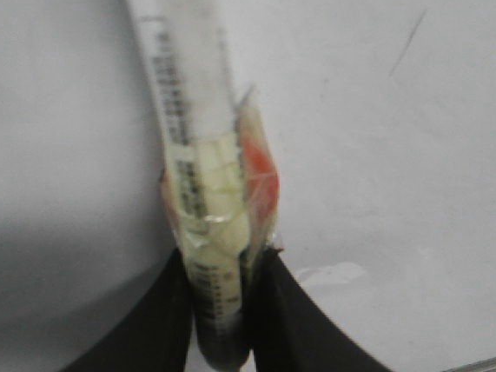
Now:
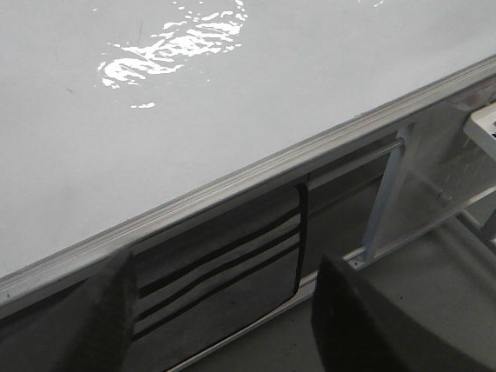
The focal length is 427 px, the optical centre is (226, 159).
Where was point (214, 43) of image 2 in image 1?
out of view
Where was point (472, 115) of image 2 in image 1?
out of view
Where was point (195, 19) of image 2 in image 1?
out of view
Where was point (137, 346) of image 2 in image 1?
out of view
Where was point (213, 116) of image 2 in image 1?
[490, 256]
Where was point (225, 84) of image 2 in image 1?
out of view
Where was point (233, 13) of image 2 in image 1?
out of view
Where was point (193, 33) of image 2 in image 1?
out of view
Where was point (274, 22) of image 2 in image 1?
out of view
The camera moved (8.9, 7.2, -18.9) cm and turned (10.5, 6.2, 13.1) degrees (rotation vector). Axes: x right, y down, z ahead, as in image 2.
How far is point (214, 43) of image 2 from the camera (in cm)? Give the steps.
In image 1: out of view, so can't triangulate
Depth ≈ 32.2 cm
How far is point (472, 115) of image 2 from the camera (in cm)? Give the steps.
In image 1: out of view, so can't triangulate
Depth ≈ 54.8 cm
